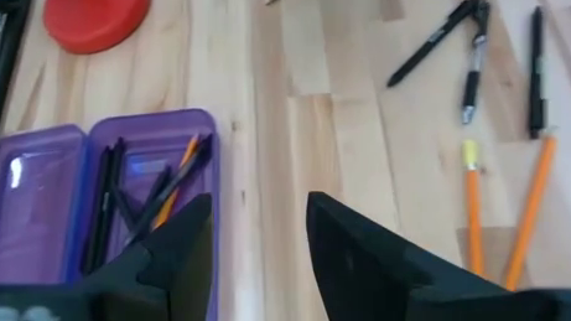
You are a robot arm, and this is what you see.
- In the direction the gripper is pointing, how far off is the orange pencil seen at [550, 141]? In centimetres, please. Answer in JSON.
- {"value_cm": 22.8}
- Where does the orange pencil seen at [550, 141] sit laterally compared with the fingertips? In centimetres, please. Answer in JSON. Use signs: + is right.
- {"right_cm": 27.0}
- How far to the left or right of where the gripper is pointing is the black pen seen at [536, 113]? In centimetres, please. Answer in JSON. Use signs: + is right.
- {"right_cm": 26.5}
